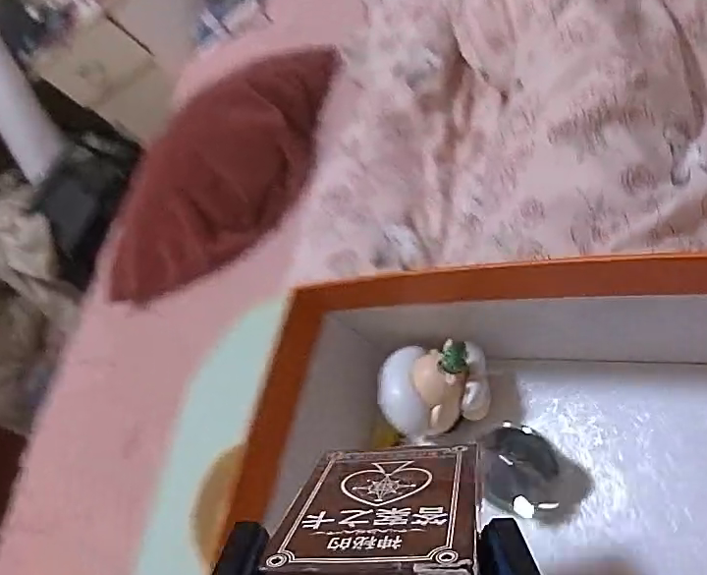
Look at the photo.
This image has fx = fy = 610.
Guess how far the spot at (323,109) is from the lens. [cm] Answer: 93.9cm.
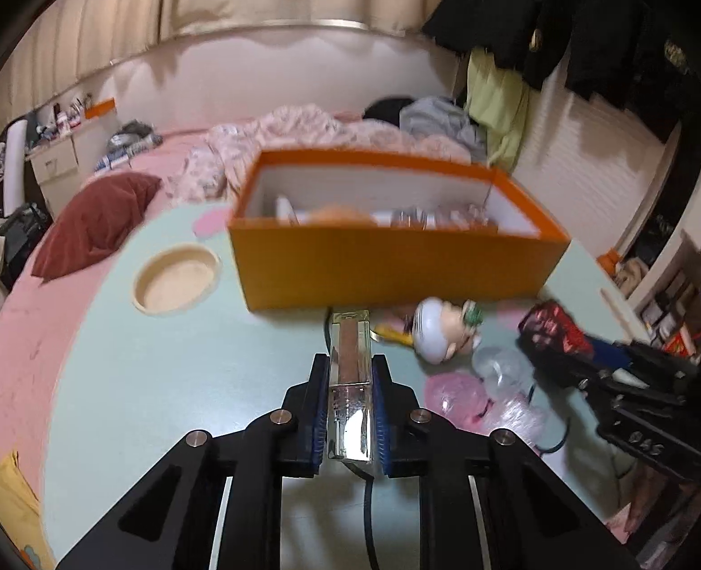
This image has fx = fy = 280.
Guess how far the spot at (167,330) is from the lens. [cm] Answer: 15.6cm.
